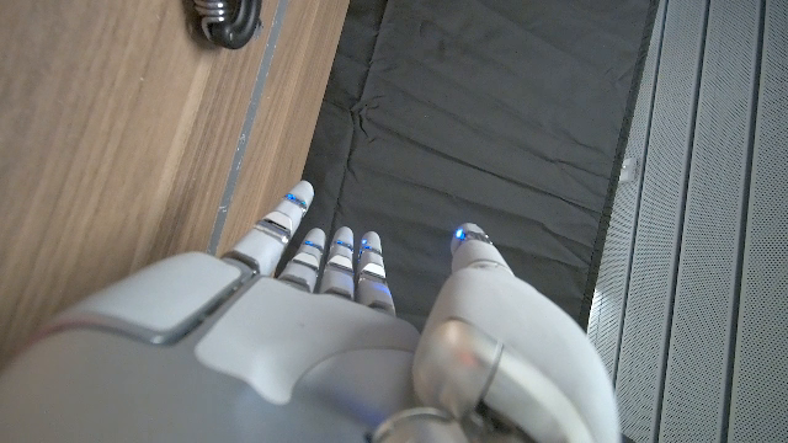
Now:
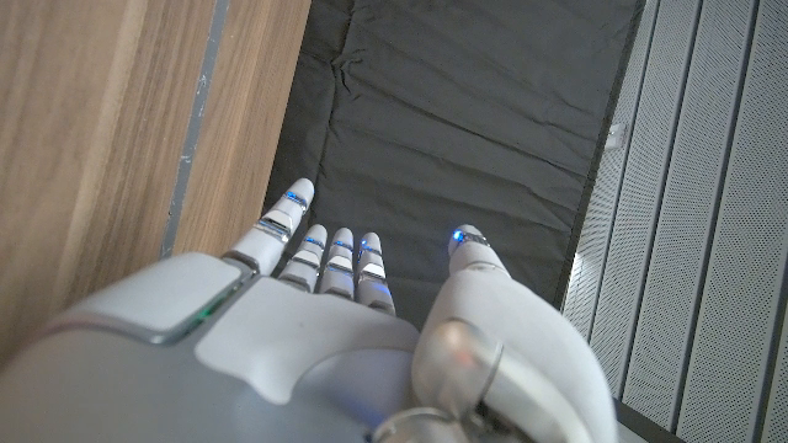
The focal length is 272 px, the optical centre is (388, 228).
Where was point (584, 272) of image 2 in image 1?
[604, 308]
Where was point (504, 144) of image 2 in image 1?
[516, 181]
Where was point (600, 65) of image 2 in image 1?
[607, 106]
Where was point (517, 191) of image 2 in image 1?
[531, 227]
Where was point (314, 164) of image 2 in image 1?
[332, 202]
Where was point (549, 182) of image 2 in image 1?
[564, 218]
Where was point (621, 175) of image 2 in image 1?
[636, 208]
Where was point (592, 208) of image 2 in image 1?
[609, 242]
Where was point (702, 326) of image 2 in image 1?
[740, 371]
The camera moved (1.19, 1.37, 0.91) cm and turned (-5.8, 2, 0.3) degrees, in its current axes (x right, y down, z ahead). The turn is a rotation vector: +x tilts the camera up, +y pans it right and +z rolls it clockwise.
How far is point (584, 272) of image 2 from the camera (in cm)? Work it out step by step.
In image 1: (604, 308)
Lens distortion: small
Without the rotation = (604, 308) rotated by (5.8, -2, -0.3) degrees = (584, 276)
Shift in y = 276 - 272 = 4 px, too small to triangulate
Depth by eye ~ 152.9 cm
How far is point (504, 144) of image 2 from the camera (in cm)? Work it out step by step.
In image 1: (516, 181)
Lens distortion: small
Without the rotation = (516, 181) rotated by (5.8, -2, -0.3) degrees = (507, 152)
Shift in y = 152 - 144 = 8 px, too small to triangulate
Depth by eye ~ 73.2 cm
